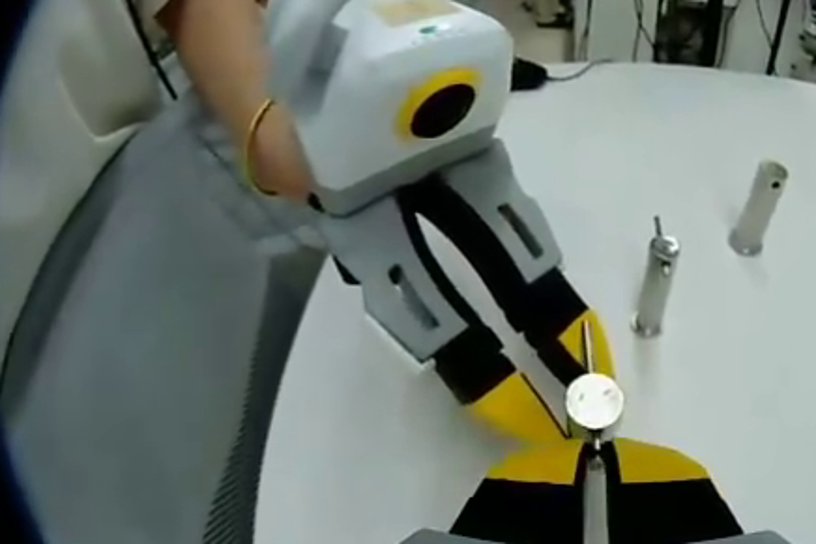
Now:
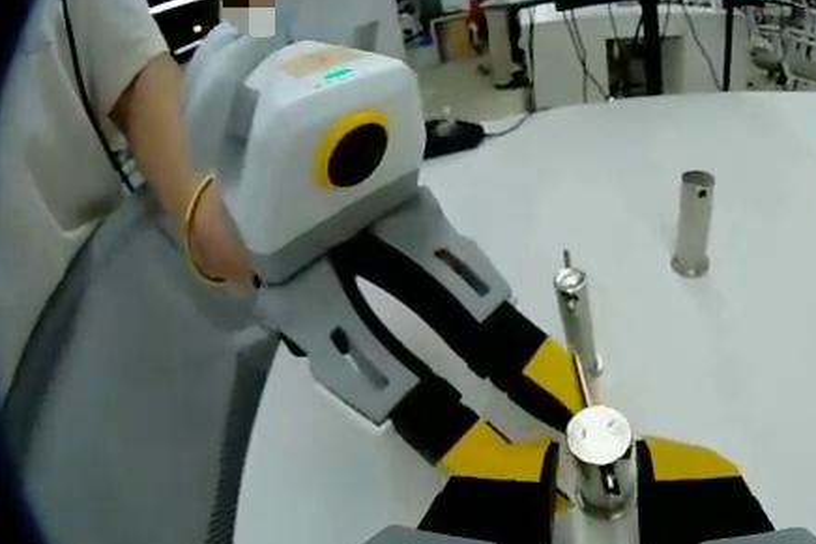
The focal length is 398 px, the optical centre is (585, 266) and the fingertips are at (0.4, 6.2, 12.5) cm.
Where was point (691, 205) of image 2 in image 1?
[761, 192]
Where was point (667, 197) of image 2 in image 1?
[733, 177]
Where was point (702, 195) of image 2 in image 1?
[775, 186]
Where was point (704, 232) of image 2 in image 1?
[766, 218]
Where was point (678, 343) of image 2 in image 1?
[730, 314]
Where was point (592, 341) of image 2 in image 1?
[664, 304]
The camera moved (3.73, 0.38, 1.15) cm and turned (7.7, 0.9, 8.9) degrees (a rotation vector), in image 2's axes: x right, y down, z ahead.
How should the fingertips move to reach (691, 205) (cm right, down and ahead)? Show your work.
Same point in image 1: (761, 192)
Lens distortion: too large to triangulate
Depth ≈ 21.4 cm
Right of the camera ≈ 5.9 cm
Down from the camera ≈ -3.4 cm
From the fingertips = (right, down, depth) - fingertips = (5.9, -3.4, 21.4) - (0.4, 6.2, 12.5) = (5.5, -9.6, 8.9) cm
Between the fingers? no
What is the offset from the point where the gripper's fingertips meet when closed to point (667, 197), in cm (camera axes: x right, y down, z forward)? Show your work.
Same point in image 1: (733, 177)
Lens distortion: too large to triangulate
Depth ≈ 31.7 cm
Right of the camera ≈ 6.6 cm
Down from the camera ≈ -5.7 cm
From the fingertips = (right, down, depth) - fingertips = (6.6, -5.7, 31.7) - (0.4, 6.2, 12.5) = (6.2, -11.9, 19.2) cm
Between the fingers? no
